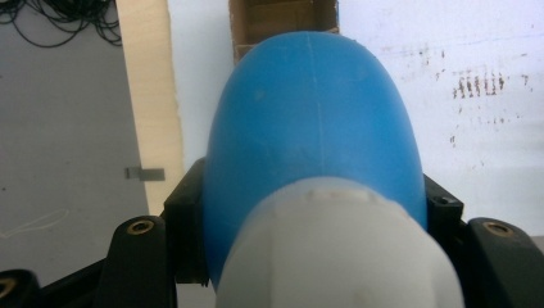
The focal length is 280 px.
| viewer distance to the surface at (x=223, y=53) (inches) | 16.8 |
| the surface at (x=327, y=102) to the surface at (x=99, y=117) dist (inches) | 49.8 |
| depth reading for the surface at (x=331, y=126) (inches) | 3.1 |
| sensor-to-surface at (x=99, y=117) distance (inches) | 43.9 |
